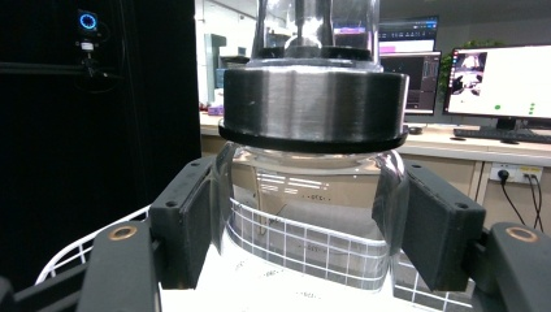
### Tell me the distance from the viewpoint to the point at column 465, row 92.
approximately 1.53 m

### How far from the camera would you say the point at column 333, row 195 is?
approximately 0.07 m

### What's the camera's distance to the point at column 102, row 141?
approximately 1.36 m

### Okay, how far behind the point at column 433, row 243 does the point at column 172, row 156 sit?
approximately 1.30 m

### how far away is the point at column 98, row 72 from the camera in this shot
approximately 1.23 m

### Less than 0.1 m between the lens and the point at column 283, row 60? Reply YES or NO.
YES

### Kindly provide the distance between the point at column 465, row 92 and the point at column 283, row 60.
approximately 1.82 m

